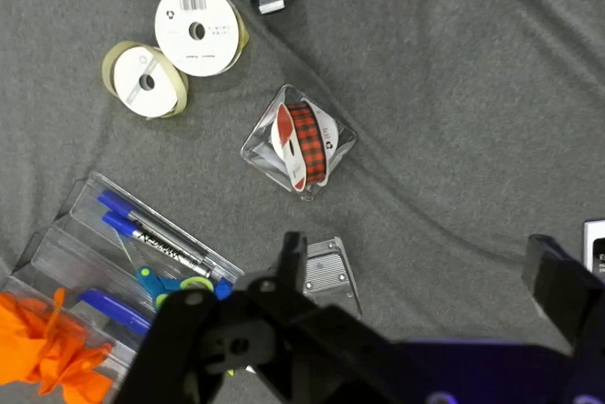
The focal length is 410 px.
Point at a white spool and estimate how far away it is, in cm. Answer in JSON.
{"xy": [197, 23], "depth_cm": 47.9}
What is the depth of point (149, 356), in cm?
8.7
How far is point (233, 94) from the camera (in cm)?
51.5
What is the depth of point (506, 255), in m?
0.560
